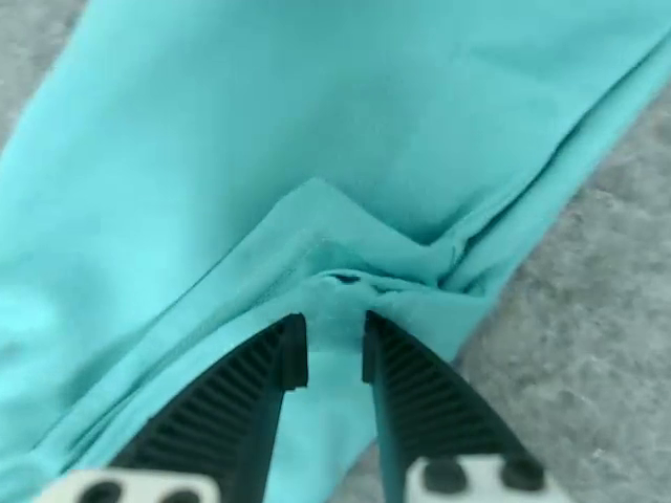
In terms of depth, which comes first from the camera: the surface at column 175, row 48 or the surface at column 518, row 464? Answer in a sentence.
In the depth comparison of the surface at column 175, row 48 and the surface at column 518, row 464, the closer one is the surface at column 518, row 464.
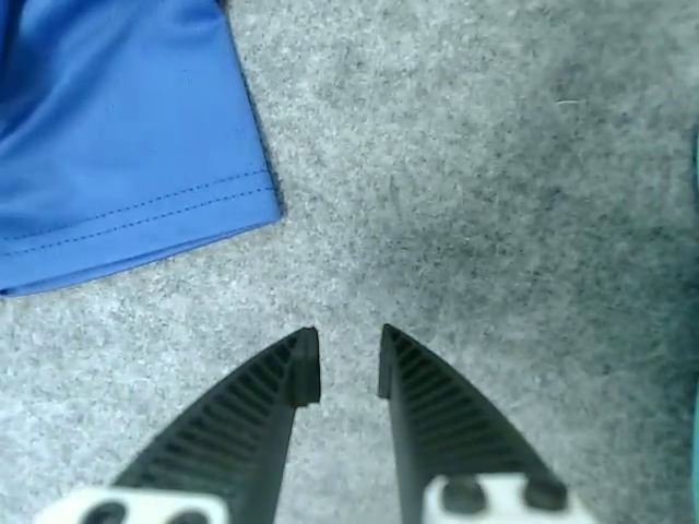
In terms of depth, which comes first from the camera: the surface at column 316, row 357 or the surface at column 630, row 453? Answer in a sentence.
In the depth comparison of the surface at column 316, row 357 and the surface at column 630, row 453, the closer one is the surface at column 316, row 357.
